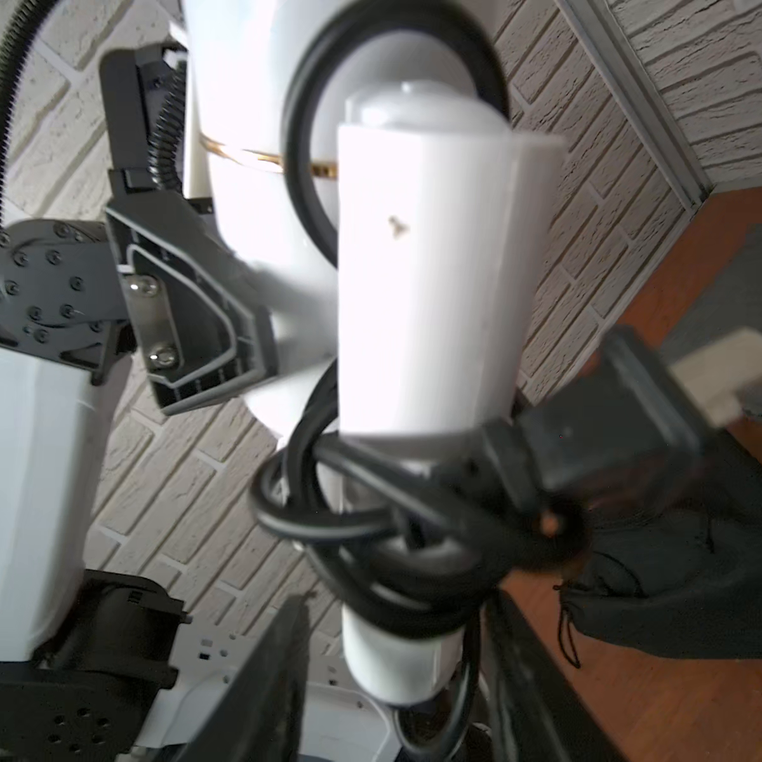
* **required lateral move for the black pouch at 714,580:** right
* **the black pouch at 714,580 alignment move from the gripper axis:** 232 mm to the right, then 181 mm down
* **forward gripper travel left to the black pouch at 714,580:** 159 mm
